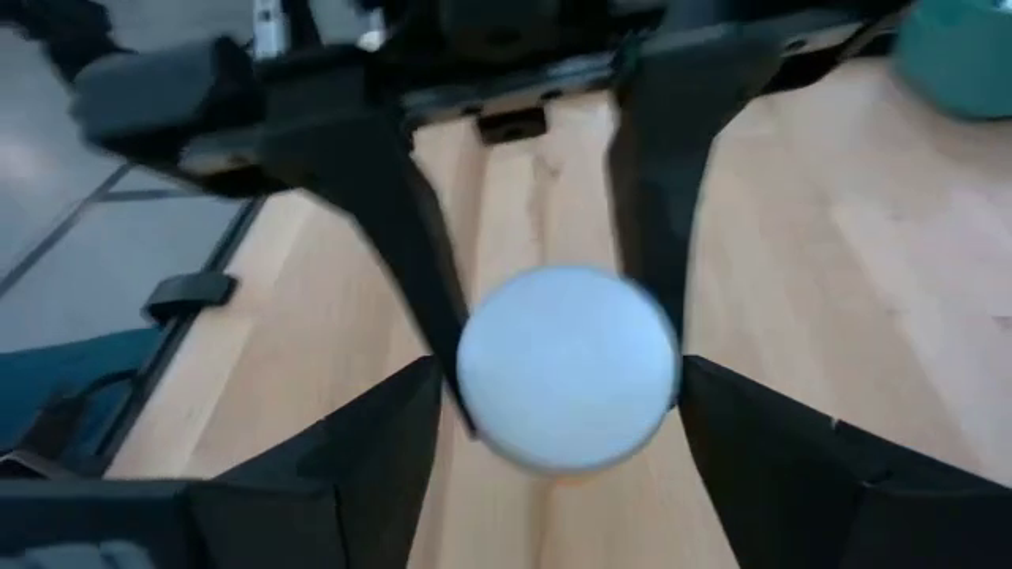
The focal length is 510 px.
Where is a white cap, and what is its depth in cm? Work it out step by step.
Position in the image: (566, 354)
Edge pixels: (457, 370), (679, 370)
Size in pixels = 679 - 457 = 222 px
True size ≈ 4.5 cm
Depth = focal length · true size / size in pixels = 510 · 4.5 / 222 = 10.3 cm
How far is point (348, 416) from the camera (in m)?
0.076
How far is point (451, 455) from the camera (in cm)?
24.9
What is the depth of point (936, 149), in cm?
36.6
